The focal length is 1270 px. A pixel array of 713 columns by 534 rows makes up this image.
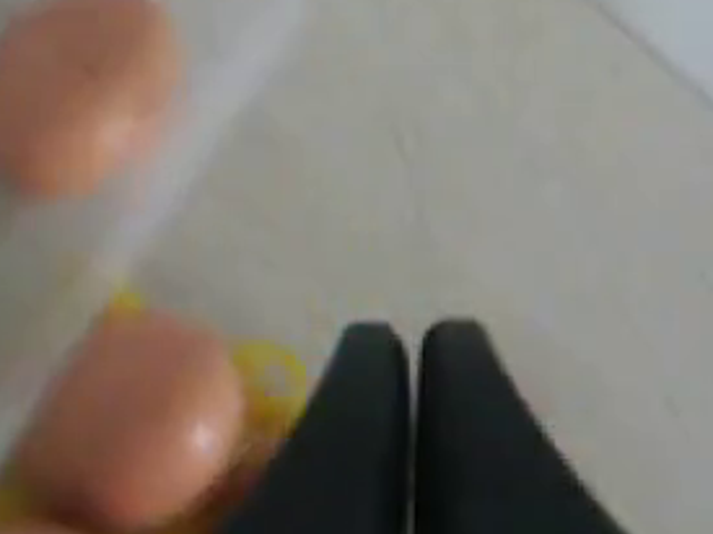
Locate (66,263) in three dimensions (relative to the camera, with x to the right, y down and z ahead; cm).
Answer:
(-7.1, -0.1, 32.1)

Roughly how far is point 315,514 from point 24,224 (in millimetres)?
245

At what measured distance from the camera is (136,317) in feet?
0.916

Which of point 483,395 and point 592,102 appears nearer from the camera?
point 483,395

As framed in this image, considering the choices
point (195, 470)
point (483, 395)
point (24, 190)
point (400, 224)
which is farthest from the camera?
point (400, 224)

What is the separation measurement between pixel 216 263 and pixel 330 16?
90mm

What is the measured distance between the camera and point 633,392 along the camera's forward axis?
1.326 ft

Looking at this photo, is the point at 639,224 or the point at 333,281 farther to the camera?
the point at 639,224

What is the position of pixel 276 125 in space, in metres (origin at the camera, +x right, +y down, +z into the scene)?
(-0.023, -0.040, 0.364)

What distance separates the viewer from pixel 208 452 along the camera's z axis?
262mm

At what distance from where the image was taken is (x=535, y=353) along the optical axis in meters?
0.389

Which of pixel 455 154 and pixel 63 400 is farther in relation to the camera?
pixel 455 154

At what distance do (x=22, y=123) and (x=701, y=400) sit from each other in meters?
0.237

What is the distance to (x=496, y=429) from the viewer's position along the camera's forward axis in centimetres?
9.7

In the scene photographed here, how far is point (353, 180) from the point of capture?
1.221 ft

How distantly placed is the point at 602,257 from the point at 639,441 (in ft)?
0.189

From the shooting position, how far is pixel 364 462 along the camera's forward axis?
0.093 metres

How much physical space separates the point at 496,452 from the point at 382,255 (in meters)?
0.277

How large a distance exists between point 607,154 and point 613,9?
60 millimetres

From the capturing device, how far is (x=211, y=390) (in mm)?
263

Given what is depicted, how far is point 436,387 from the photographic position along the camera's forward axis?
0.103m

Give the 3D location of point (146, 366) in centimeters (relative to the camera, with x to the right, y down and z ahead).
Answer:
(-4.2, 1.9, 26.4)

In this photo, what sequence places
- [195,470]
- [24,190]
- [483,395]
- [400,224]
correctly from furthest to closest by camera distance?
1. [400,224]
2. [24,190]
3. [195,470]
4. [483,395]
